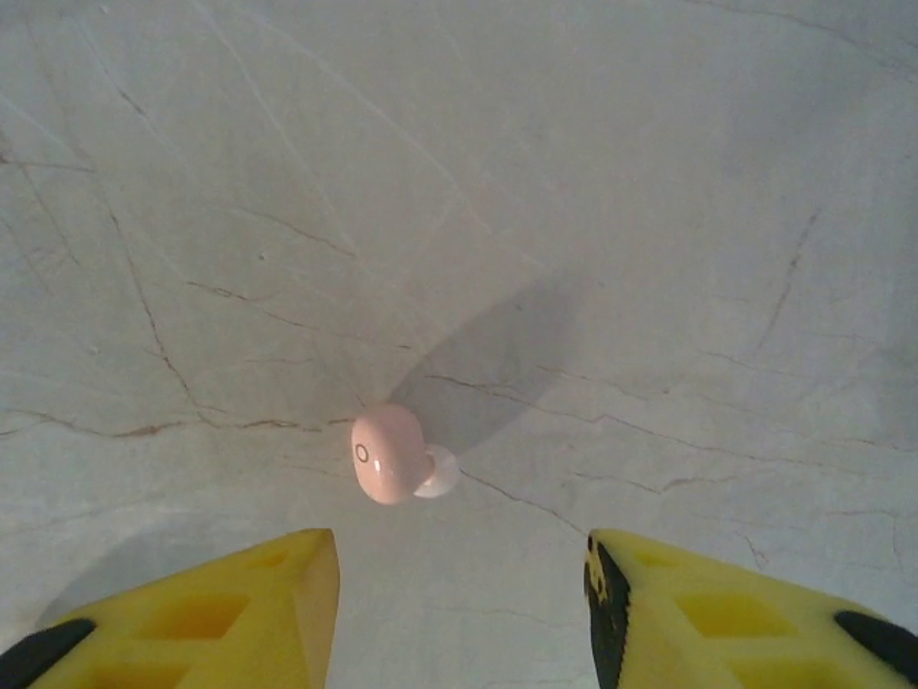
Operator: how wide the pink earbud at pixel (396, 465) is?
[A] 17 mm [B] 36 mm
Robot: A
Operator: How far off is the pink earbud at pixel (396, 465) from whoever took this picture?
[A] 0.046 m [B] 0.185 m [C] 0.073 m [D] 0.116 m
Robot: D
